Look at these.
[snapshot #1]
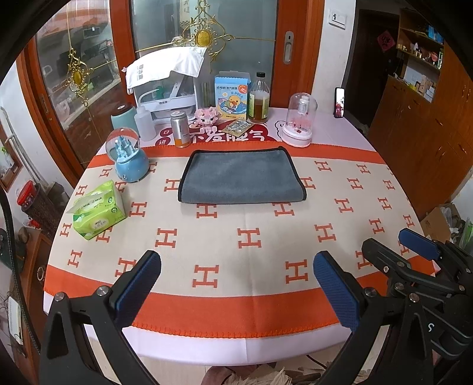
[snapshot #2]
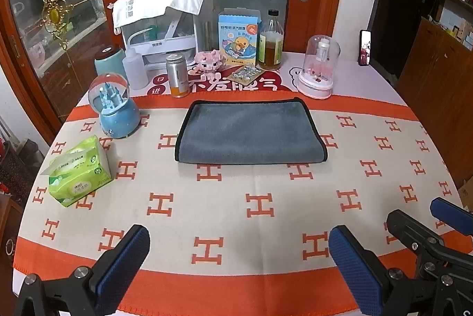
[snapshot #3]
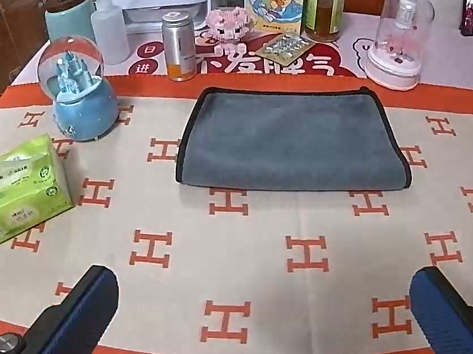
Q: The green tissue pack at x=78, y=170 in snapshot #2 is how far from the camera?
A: approx. 12.6 in
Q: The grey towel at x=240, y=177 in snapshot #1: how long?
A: approx. 11.6 in
